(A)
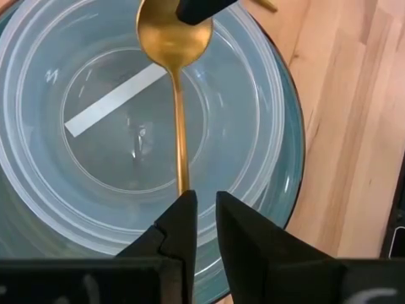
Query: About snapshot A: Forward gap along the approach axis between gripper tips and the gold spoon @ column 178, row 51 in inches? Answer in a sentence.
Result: Moving straight along its axis, the tool tip reaches the level of the gold spoon @ column 178, row 51 after 2.0 inches.
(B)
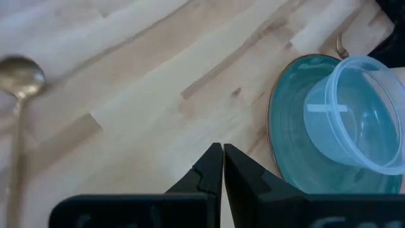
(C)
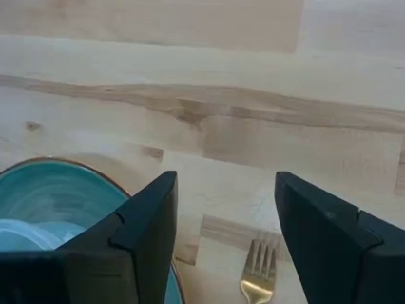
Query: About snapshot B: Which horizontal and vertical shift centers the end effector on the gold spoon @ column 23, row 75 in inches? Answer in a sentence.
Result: To center the gold spoon @ column 23, row 75 on the tool axis, the gripper moves 7.4 inches left and 1.0 inches up.
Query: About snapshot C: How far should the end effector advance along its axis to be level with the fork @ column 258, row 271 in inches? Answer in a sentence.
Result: The fingertips would draw even with the fork @ column 258, row 271 after a forward move of 3.3 inches.
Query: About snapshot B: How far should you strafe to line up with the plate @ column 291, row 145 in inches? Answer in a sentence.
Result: The left/right displacement of the plate @ column 291, row 145 relative to the tool tip is 4.4 inches right.
